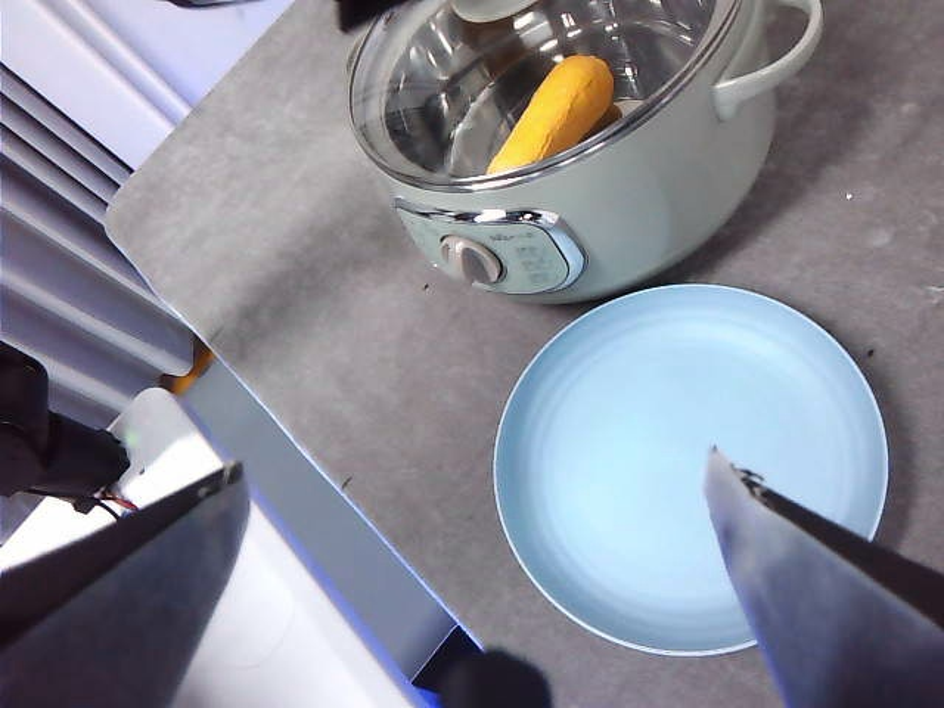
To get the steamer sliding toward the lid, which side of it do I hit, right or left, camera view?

Right.

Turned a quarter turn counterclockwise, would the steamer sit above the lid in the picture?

Yes.

